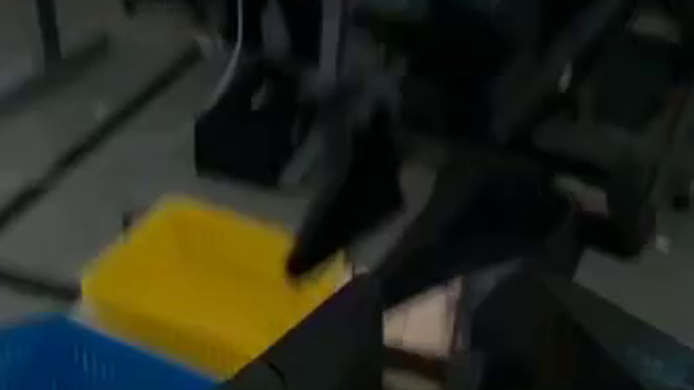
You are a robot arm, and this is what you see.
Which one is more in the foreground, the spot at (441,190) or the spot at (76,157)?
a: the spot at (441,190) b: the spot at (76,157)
a
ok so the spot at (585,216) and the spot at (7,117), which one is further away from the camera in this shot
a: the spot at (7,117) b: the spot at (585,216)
a
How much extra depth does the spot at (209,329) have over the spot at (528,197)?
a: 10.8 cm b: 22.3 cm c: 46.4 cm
b
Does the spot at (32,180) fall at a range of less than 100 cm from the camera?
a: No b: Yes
a
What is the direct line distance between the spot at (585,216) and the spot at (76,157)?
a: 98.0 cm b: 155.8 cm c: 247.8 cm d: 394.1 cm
c
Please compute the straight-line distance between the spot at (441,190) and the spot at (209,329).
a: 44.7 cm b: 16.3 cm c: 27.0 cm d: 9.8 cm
c
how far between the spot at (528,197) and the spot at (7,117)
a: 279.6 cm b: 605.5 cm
a
